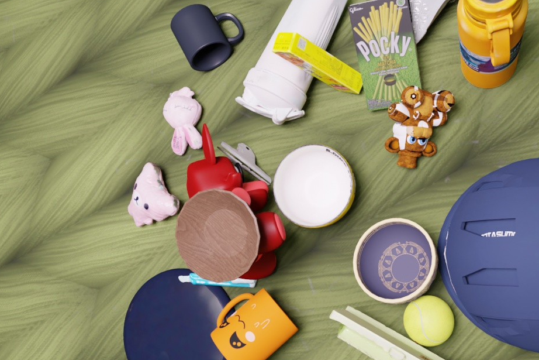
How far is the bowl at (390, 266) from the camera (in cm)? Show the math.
Opposite edges: (395, 218), (395, 304)
Physical size ≈ 11.6 cm
Size in pixels = 304 − 218 = 86 px
Focal length ≈ 540 px
Distance from the camera = focal length × physical size / size in pixels = 540 × 11.6 / 86 = 72.8 cm
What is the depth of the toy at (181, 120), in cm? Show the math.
Opposite edges: (181, 88), (197, 149)
Physical size ≈ 10.2 cm
Size in pixels = √((197 − 181)² + (149 − 88)²) = 63 px
Distance from the camera = focal length × physical size / size in pixels = 540 × 10.2 / 63 = 87.4 cm
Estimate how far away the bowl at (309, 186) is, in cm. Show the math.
Opposite edges: (314, 144), (314, 228)
Physical size ≈ 12.0 cm
Size in pixels = 228 − 144 = 84 px
Distance from the camera = focal length × physical size / size in pixels = 540 × 12.0 / 84 = 77.1 cm
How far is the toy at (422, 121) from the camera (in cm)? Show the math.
Opposite edges: (414, 85), (414, 168)
Physical size ≈ 11.4 cm
Size in pixels = 168 − 85 = 83 px
Distance from the camera = focal length × physical size / size in pixels = 540 × 11.4 / 83 = 74.2 cm
